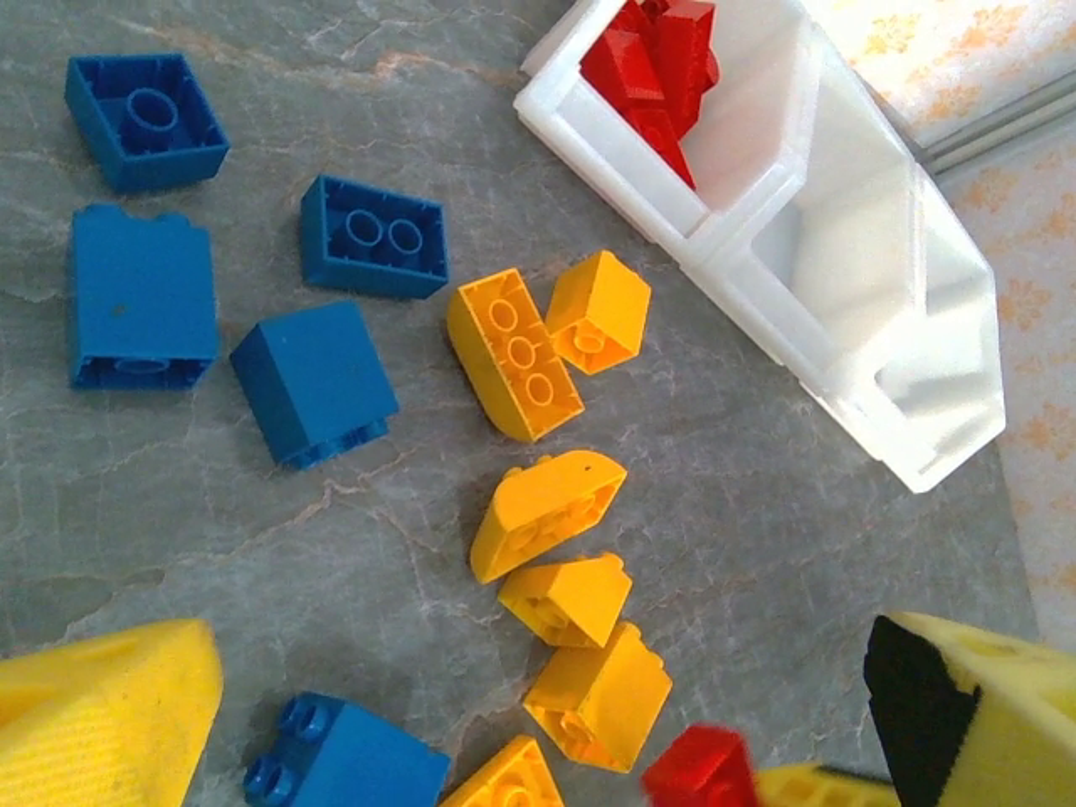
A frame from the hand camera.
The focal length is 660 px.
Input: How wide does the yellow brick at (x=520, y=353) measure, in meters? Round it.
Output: 0.04 m
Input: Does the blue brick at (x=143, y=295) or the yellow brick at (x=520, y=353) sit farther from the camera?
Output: the yellow brick
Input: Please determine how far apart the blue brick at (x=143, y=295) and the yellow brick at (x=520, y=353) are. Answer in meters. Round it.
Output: 0.13 m
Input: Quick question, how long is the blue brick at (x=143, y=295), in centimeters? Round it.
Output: 5 cm
